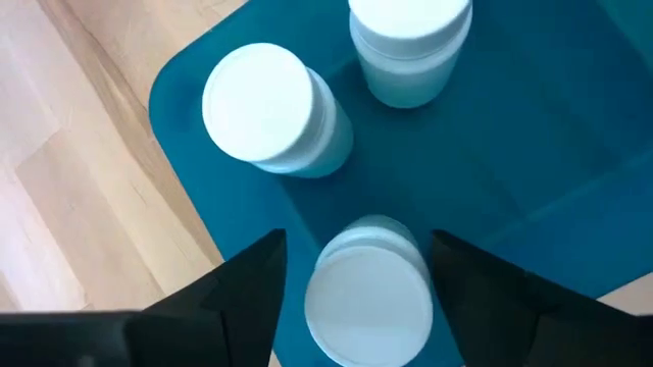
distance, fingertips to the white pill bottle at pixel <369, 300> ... 1.0in
